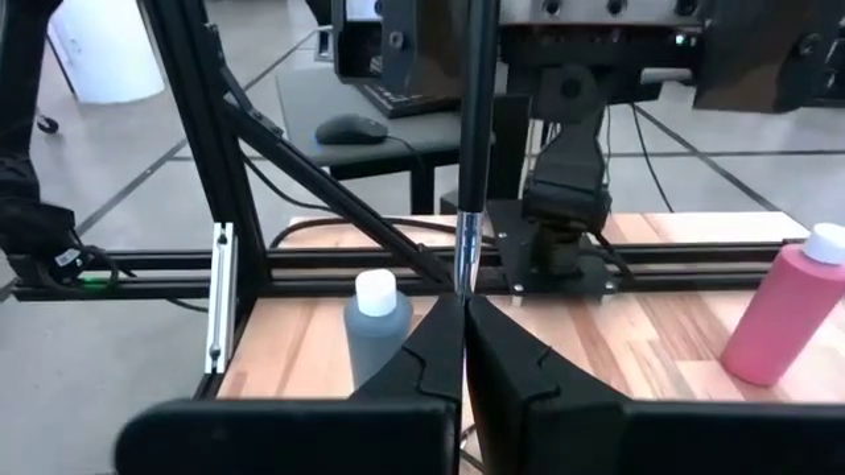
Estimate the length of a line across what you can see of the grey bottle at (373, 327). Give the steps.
Actual span ≈ 4.6 cm
Endpoints: (346, 332), (411, 322)
Apparent span = √((411 − 346)² + (332 − 322)²) = 66 px
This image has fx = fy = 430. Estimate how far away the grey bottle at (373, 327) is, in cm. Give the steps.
Distance = focal length × actual span / apparent span = 430 × 4.6 / 66 = 30.0 cm
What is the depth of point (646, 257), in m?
0.55
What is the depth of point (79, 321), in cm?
160.2
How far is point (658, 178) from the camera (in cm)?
257.5
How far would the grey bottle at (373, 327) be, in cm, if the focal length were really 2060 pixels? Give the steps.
Distance = focal length × actual span / apparent span = 2060 × 4.6 / 66 = 143.6 cm
